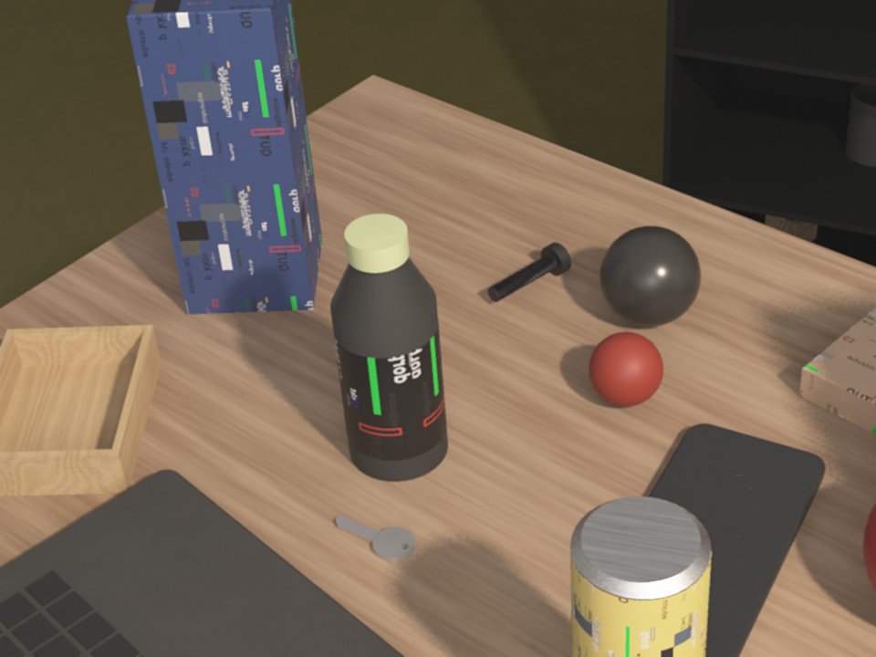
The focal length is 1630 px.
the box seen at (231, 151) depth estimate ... 89cm
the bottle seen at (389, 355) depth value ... 79cm
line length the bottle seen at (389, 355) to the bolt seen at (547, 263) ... 20cm
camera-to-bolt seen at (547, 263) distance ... 96cm
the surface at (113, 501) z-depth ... 82cm
